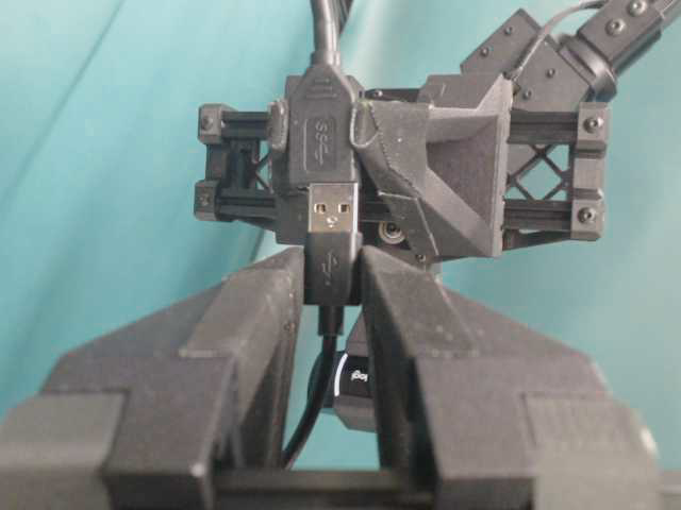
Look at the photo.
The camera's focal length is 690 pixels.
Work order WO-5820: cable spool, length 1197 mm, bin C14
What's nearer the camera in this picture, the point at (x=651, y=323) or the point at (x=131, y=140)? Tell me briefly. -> The point at (x=131, y=140), I think.
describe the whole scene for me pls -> Two dark gripper fingers come up from the bottom of the frame and hold a USB plug with its metal end pointing up. It sits right at a black connector marked SS, which is mounted on a black mechanical assembly with grey tape around it. The background is a teal surface, and a black device with a logi logo shows below the plug.
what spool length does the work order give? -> The work order gives a length of 1197 mm.
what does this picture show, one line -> A gripper holding a USB plug up to a black cable connector on a black mechanical assembly, over a teal background.
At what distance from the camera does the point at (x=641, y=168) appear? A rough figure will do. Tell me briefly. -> Approximately 759mm.
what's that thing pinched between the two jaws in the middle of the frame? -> It's a USB plug with a metal tip on a black cable.
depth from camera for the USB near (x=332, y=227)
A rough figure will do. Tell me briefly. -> 164mm or so.
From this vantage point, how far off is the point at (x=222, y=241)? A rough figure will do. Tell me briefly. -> Maybe 646mm.
